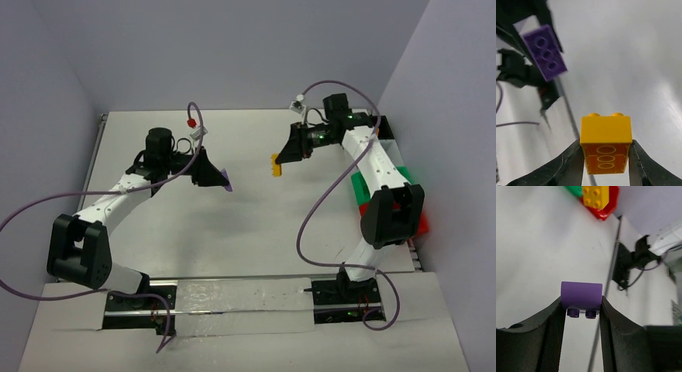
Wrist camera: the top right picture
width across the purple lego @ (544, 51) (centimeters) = 3
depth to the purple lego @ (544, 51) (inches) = 9
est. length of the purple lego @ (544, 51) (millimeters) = 60
